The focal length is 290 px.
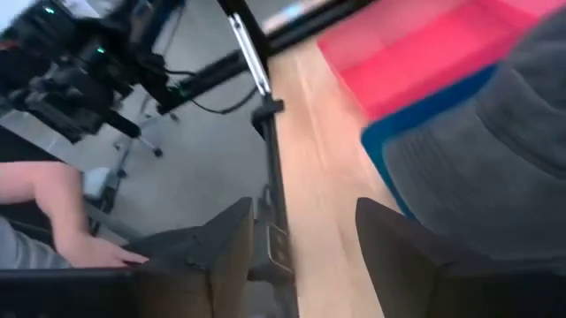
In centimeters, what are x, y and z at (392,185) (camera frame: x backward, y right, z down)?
(-22.5, 8.8, 1.9)

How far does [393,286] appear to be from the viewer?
0.080 m

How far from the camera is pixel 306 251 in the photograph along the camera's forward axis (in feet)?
1.007

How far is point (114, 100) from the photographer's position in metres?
0.529

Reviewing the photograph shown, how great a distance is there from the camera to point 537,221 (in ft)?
0.558

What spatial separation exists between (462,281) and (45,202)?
1.994 feet

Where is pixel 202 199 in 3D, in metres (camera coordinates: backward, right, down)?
(-1.743, -0.478, 0.234)

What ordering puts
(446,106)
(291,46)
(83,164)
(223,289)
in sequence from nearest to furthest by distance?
(223,289) < (446,106) < (291,46) < (83,164)

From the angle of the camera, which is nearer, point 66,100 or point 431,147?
point 431,147

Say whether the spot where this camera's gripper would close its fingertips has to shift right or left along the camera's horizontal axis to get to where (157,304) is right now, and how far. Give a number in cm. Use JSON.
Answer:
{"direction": "left", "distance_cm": 2.7}

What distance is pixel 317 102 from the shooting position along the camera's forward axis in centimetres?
44.1

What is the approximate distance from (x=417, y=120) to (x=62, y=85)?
1.676 ft

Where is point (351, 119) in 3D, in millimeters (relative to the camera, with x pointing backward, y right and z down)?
(-388, 96, -56)

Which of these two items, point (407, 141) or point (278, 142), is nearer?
point (407, 141)

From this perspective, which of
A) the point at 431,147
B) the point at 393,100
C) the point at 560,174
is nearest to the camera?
the point at 560,174

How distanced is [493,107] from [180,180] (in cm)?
194.5

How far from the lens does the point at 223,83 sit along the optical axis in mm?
630

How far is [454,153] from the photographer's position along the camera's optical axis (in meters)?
0.198

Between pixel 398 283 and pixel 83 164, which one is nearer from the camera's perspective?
pixel 398 283

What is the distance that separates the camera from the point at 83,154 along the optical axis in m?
2.833

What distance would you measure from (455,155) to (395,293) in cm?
15.4

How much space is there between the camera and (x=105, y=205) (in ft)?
7.245

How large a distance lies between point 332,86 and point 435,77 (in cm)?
14.6

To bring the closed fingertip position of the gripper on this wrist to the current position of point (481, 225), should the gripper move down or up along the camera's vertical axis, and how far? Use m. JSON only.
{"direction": "down", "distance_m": 0.023}

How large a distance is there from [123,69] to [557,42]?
62.6cm

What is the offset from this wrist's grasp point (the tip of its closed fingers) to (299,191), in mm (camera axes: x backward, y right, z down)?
(-250, 13, 20)

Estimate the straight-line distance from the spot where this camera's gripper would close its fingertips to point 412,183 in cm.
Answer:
13.2
